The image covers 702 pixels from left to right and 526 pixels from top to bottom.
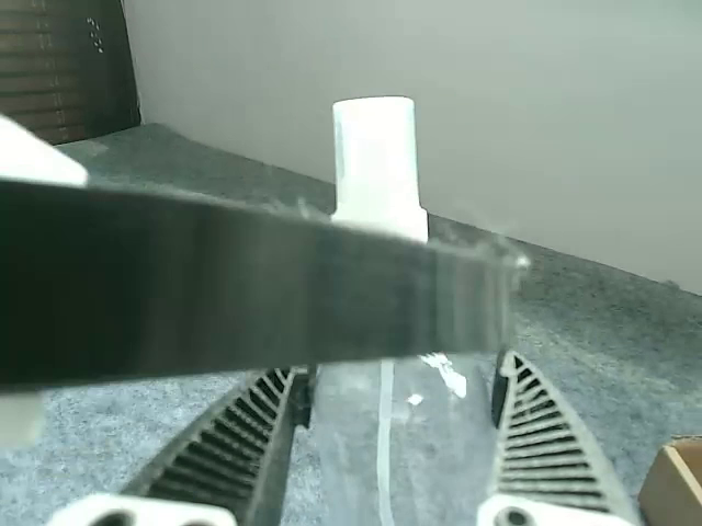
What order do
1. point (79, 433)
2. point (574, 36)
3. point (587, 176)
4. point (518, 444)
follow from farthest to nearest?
1. point (587, 176)
2. point (574, 36)
3. point (79, 433)
4. point (518, 444)

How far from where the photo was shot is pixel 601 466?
0.084 metres

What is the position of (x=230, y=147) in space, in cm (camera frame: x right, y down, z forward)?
(-17.3, -15.2, 64.7)

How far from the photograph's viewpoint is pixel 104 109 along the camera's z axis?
0.687 metres

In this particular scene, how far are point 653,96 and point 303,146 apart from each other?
13.98 inches

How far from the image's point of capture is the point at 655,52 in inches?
14.34

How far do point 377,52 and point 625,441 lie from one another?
1.287 feet

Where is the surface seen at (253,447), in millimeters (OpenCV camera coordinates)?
(-20, 33, 90)

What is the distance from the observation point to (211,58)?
604mm

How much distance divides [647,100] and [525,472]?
0.387 metres

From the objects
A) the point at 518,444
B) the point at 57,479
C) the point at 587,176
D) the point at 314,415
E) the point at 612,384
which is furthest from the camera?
the point at 587,176

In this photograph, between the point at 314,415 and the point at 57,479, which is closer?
the point at 314,415

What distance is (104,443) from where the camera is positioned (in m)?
0.255

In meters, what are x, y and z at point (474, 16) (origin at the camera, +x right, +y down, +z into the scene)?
(0.095, -0.211, 0.423)

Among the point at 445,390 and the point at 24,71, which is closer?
the point at 445,390

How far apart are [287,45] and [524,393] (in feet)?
1.703

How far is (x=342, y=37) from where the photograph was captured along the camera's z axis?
19.62 inches

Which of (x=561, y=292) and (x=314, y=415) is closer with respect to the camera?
(x=314, y=415)

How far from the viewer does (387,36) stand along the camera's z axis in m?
0.473

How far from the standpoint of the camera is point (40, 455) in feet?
0.806

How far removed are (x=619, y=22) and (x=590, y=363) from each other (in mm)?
253

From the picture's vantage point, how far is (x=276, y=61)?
1.814 feet

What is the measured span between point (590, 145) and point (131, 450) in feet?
1.306
